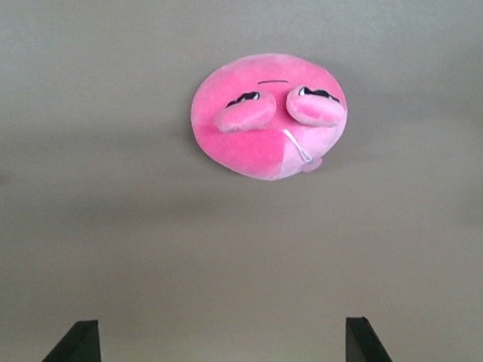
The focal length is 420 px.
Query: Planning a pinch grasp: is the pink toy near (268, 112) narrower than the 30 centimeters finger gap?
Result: yes
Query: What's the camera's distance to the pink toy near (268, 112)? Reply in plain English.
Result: The depth of the pink toy near (268, 112) is 39.8 centimeters.
